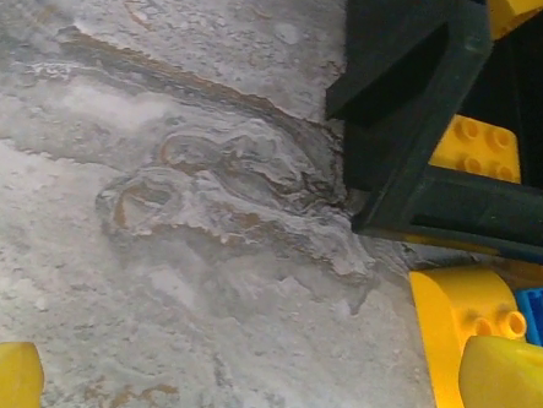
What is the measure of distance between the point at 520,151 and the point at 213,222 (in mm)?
158

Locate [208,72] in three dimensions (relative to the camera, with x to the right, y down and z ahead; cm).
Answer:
(-2.4, -5.0, 18.2)

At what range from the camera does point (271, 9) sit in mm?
202

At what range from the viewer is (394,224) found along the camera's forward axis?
0.521 ft

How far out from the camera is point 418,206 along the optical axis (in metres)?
0.16

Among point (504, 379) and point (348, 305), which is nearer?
point (504, 379)

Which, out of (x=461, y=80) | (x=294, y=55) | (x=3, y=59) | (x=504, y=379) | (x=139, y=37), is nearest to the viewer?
(x=504, y=379)

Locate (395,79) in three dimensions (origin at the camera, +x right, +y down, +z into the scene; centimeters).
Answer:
(4.0, -4.1, 15.7)

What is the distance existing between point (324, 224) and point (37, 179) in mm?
103

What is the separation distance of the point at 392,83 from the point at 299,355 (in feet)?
0.32

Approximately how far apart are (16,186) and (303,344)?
0.355 feet

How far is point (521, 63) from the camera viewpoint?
0.25 meters

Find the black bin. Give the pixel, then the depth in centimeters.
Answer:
[407, 52], 14.6 centimeters

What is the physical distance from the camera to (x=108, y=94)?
16.4 cm

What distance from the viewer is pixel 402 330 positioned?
0.616 feet

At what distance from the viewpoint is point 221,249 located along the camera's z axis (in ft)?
0.55

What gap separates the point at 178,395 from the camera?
5.87 inches

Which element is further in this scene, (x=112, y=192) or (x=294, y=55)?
(x=294, y=55)
